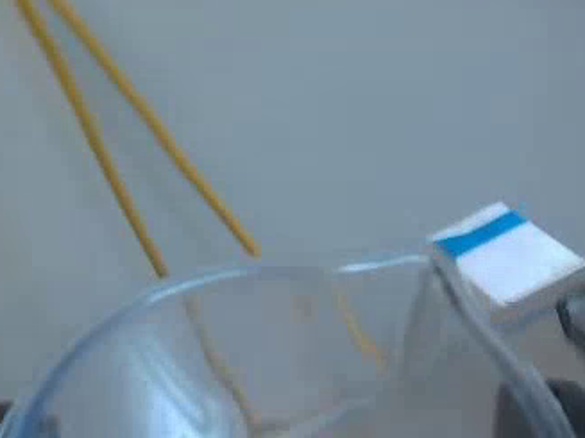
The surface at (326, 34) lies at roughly 1157 mm from the camera.
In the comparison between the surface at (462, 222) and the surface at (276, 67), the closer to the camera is the surface at (462, 222).
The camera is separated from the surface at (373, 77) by 1196 mm.
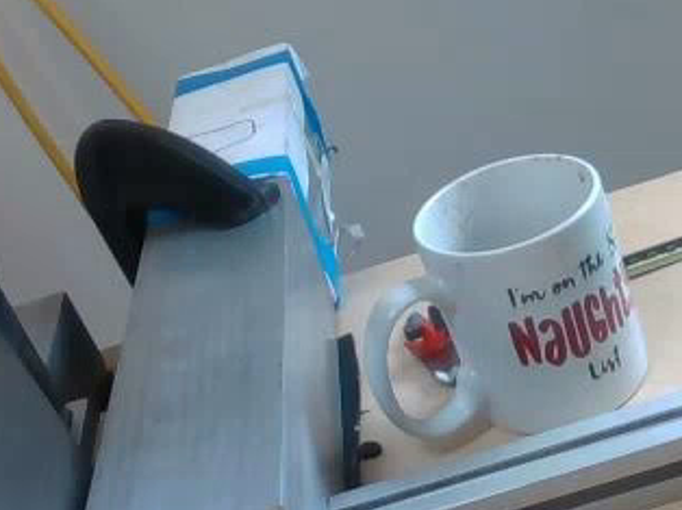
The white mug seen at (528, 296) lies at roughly 525 mm from the camera.
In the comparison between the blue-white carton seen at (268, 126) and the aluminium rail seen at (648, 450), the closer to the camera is the aluminium rail.
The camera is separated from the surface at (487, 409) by 572 mm.
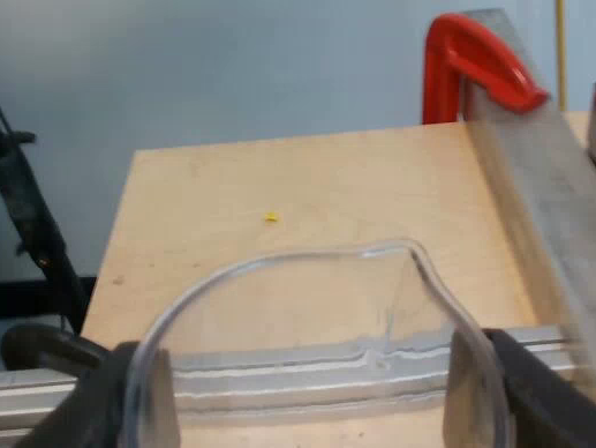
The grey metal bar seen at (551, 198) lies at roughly 420 mm from the camera.
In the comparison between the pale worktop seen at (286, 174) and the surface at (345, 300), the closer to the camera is the surface at (345, 300).
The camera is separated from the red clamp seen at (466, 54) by 527 mm.
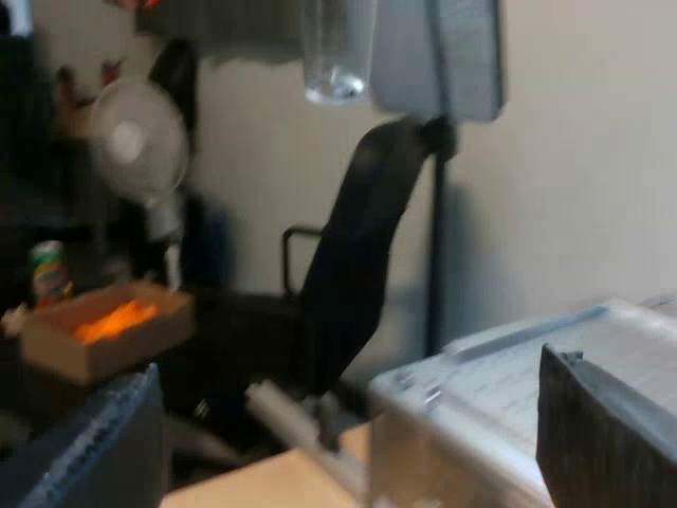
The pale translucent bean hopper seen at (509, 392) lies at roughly 318 mm from the camera.
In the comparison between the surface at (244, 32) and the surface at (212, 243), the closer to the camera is the surface at (244, 32).
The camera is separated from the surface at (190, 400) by 1022 mm.
